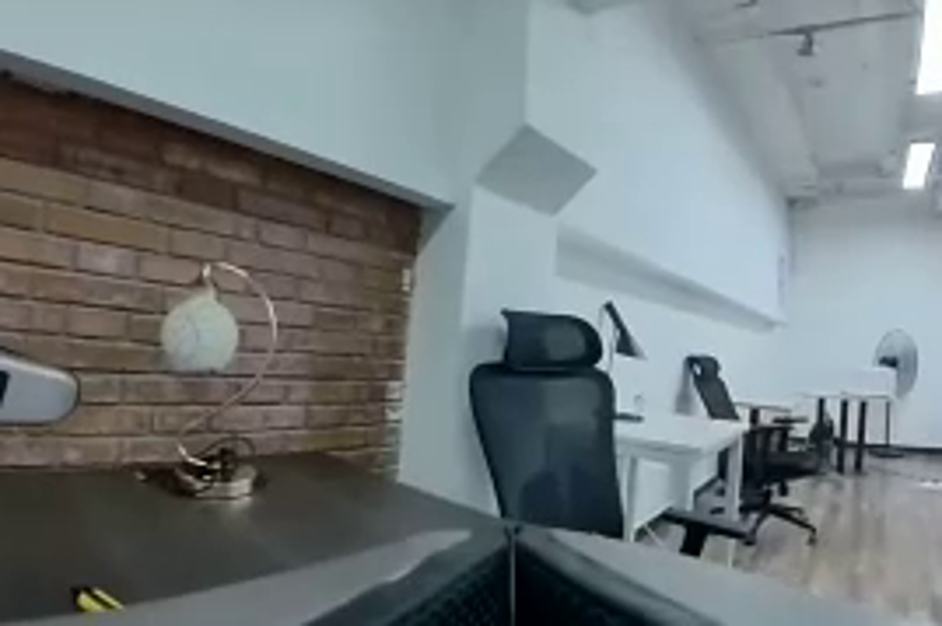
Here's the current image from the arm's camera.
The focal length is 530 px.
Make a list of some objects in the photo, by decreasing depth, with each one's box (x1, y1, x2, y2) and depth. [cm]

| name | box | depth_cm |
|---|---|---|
| standing fan | [875, 329, 917, 455] | 491.7 |
| black office chair | [686, 357, 823, 542] | 274.7 |
| white desk | [616, 413, 749, 535] | 169.6 |
| white globe table lamp | [161, 262, 280, 500] | 79.7 |

